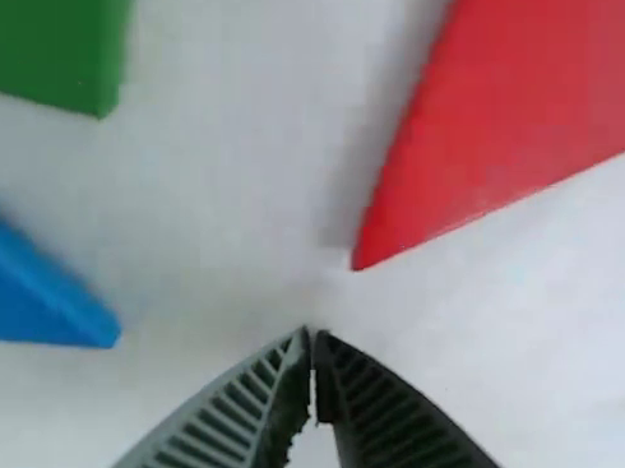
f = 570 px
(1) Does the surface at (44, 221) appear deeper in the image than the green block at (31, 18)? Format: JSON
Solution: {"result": true}
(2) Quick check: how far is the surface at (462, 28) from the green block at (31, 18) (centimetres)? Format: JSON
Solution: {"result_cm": 6.6}
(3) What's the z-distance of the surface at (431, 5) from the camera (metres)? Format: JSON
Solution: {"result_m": 0.096}
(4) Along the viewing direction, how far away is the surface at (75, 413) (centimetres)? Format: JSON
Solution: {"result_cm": 13.8}
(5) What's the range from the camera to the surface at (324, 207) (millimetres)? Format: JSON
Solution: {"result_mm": 113}
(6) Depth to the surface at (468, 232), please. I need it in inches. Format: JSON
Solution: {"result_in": 4.5}
